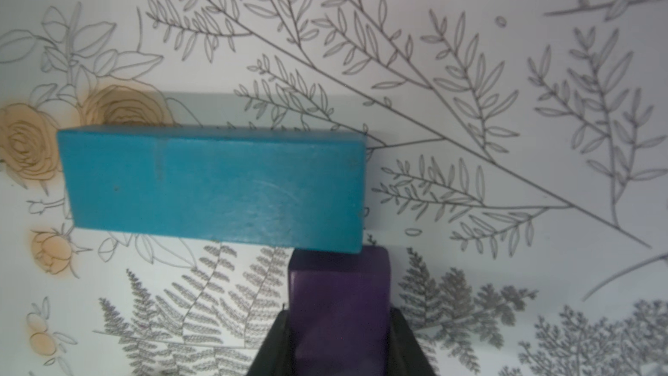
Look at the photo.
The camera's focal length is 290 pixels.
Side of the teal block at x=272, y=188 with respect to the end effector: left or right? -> left
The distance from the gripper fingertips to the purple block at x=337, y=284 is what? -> approximately 2.5 centimetres
